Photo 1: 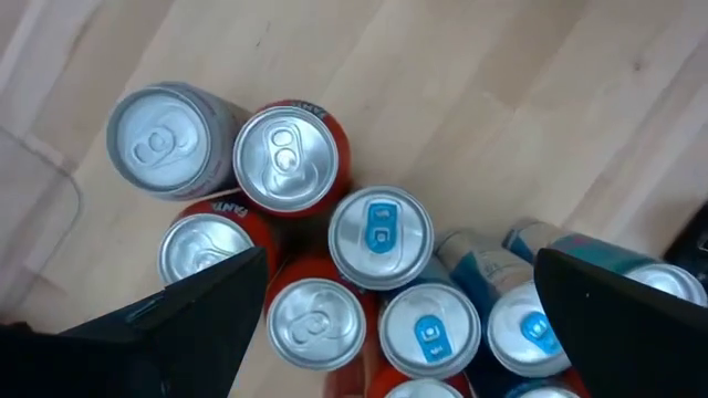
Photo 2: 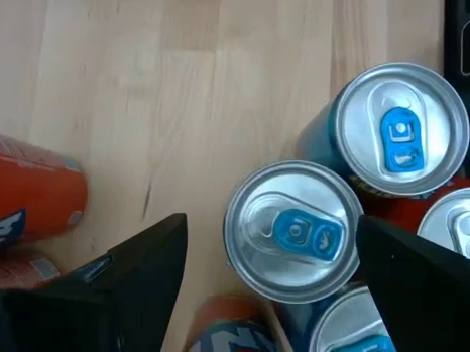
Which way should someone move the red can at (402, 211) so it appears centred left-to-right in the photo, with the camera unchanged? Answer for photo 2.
left
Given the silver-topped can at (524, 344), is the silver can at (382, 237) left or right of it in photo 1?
left
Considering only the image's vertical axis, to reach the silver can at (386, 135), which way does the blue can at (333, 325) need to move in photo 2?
up
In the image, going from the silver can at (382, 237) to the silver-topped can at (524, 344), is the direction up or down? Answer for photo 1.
down
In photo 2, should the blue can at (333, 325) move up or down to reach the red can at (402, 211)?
up
